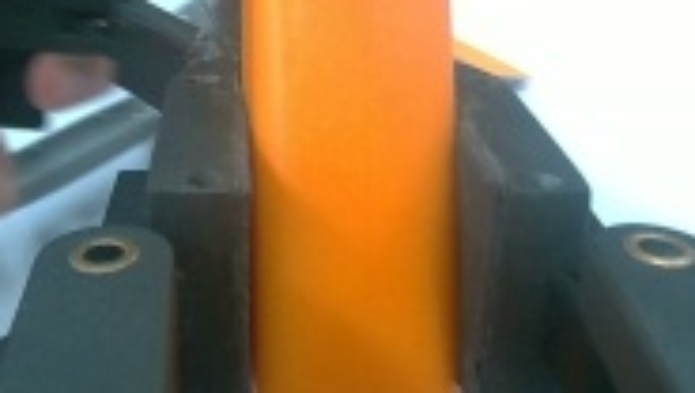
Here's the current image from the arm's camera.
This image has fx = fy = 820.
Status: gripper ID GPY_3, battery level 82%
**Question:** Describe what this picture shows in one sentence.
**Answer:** A smooth orange object sits between the two dark jaws of a gripper, with a bright white background and part of what looks like a hand at the left.

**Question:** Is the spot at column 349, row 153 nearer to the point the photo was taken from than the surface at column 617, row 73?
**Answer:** Yes.

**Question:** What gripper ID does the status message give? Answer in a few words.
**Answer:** GPY_3

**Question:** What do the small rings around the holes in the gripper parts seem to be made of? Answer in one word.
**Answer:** Metal

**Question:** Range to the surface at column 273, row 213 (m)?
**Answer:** 0.082

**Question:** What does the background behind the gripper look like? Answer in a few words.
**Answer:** A bright, plain white surface

